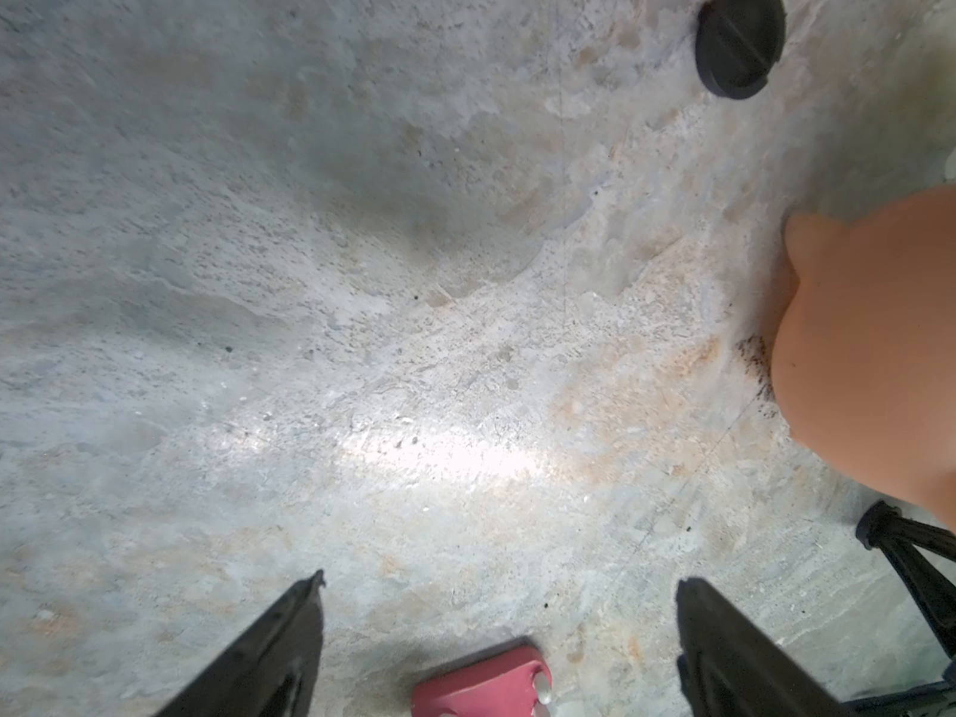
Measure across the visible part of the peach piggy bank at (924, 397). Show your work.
True size ≈ 10.7 cm
Opposite edges: (924, 191), (924, 508)
Apparent size = 508 - 191 = 317 px
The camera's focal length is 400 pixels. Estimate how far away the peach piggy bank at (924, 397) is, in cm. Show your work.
Distance from the camera = focal length × true size / apparent size = 400 × 10.7 / 317 = 13.5 cm
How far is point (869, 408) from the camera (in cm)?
14.7
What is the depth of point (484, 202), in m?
0.141
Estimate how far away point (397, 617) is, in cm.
18.9
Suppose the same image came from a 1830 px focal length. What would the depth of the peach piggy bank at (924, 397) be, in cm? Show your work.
Distance from the camera = focal length × true size / apparent size = 1830 × 10.7 / 317 = 61.8 cm
